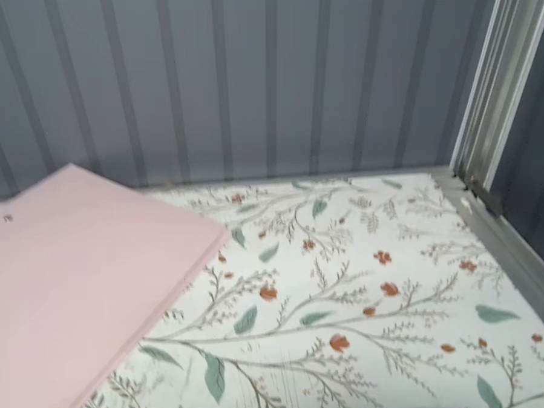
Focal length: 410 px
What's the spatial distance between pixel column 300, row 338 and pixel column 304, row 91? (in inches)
10.5 inches
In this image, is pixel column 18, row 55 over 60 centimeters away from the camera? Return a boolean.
false
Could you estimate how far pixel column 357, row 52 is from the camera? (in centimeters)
45.8 centimeters
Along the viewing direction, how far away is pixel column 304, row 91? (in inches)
18.6 inches
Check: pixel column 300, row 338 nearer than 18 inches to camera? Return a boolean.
true
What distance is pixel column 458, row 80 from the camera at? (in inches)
19.1 inches
